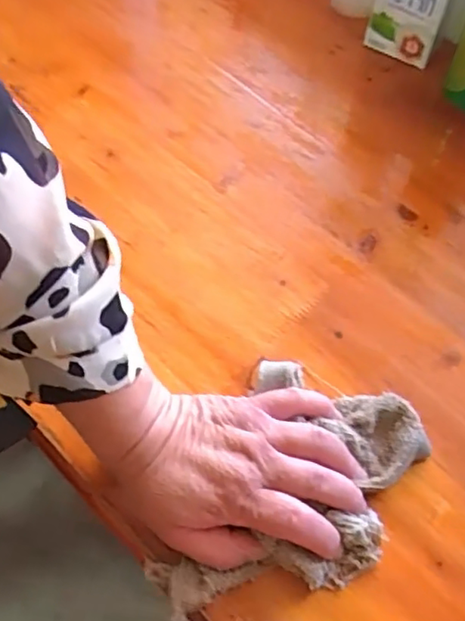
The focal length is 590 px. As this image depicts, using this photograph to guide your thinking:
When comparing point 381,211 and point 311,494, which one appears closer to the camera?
point 311,494

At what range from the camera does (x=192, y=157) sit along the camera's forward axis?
52.6 cm

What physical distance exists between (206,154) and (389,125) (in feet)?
0.55

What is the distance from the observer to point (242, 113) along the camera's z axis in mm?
555

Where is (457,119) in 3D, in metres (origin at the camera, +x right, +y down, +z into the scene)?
(0.202, -0.167, 0.552)

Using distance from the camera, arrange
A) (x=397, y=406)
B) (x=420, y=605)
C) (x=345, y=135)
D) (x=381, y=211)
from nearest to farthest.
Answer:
(x=420, y=605), (x=397, y=406), (x=381, y=211), (x=345, y=135)

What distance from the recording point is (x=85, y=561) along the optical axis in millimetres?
1010

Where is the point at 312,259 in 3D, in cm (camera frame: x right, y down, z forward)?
(6.3, -3.8, 46.9)

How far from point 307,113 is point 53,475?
2.722 feet

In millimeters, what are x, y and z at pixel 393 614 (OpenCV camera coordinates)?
(95, 179, 321)

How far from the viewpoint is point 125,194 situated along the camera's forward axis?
501mm

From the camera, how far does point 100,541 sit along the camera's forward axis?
3.381 ft

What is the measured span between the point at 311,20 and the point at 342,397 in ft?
1.48

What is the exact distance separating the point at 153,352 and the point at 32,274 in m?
0.16

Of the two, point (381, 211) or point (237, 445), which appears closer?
point (237, 445)

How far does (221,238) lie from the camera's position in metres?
0.48

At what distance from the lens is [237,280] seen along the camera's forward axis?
0.46 metres

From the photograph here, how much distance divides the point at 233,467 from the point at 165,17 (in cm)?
50.2

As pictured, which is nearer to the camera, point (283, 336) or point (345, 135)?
point (283, 336)

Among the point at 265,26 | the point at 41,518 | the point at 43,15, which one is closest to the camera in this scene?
the point at 43,15

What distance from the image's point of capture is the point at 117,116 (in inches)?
21.62

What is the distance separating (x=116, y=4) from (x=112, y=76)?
11.7 cm

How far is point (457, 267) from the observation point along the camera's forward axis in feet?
1.55
